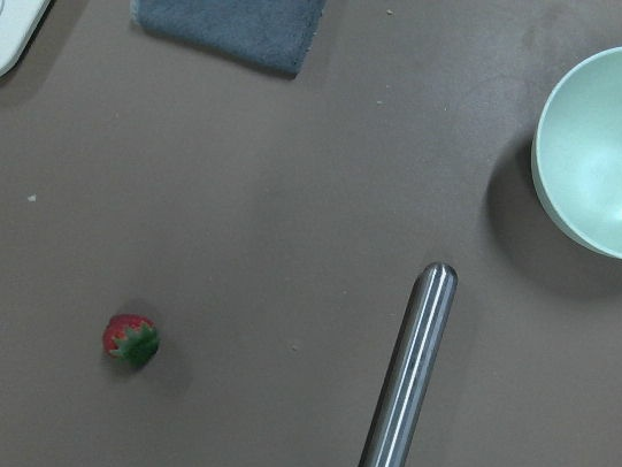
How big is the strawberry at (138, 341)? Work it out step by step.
Real size ≈ 3.2 cm
Edges: (107, 328), (157, 349)
Size in the image = √((157 - 107)² + (349 - 328)²) = 54 px
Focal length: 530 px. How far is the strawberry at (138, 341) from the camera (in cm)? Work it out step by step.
Distance = focal length × real size / size in the image = 530 × 3.2 / 54 = 31.4 cm
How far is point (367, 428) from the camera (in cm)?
35.2
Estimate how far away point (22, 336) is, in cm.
35.0
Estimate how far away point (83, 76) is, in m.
0.37
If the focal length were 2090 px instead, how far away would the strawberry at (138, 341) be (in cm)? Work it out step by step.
Distance = focal length × real size / size in the image = 2090 × 3.2 / 54 = 123.9 cm
